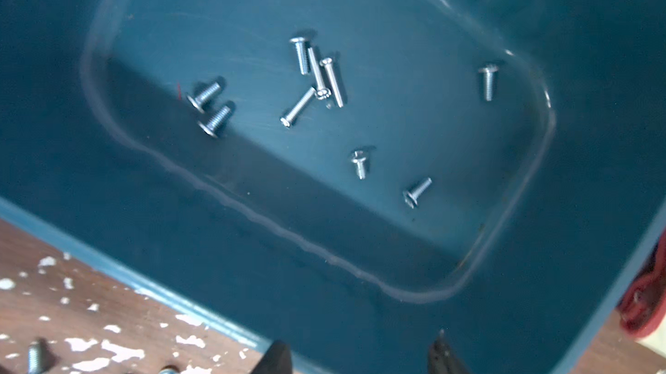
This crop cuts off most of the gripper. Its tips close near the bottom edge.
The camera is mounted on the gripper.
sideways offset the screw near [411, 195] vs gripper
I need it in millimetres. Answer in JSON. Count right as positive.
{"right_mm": 28}

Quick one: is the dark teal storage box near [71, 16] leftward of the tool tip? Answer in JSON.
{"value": true}

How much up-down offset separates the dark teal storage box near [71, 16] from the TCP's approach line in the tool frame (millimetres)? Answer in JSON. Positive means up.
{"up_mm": 89}

